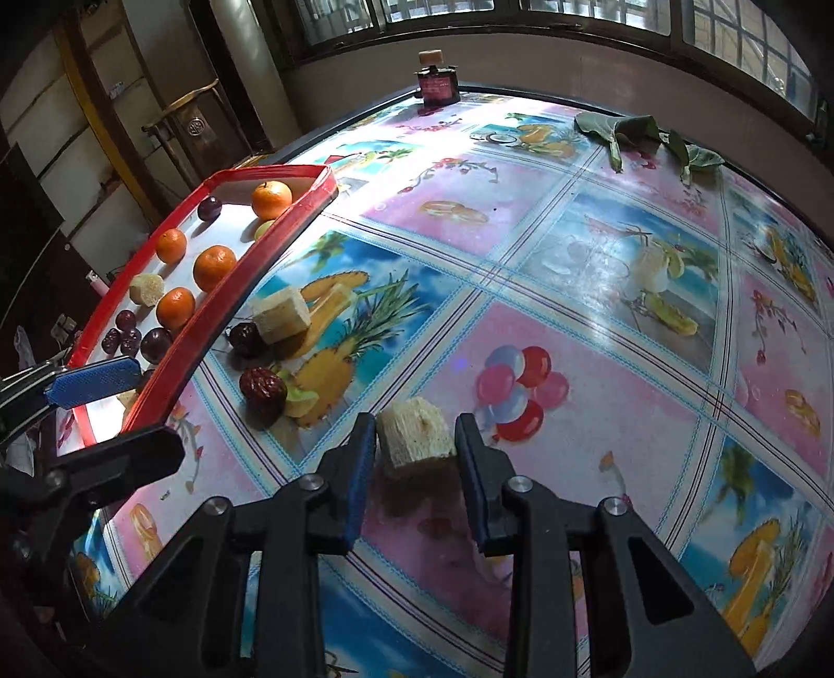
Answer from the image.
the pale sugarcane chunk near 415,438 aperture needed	2.5 centimetres
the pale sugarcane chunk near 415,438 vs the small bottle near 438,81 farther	the small bottle
